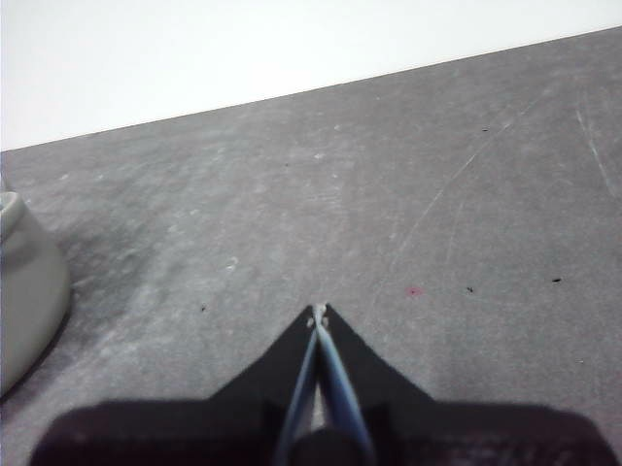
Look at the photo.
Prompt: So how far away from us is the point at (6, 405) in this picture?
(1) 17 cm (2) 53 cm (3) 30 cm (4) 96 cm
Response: (3)

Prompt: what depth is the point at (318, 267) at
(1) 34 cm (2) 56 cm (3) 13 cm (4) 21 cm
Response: (1)

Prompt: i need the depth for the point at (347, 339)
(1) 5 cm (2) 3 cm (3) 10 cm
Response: (3)

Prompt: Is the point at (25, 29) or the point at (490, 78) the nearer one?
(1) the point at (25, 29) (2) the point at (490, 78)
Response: (2)

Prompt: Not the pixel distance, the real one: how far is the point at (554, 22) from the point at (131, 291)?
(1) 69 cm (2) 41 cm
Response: (1)

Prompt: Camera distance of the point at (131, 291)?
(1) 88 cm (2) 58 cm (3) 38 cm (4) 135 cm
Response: (3)

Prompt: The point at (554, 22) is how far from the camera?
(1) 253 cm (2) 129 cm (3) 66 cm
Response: (3)

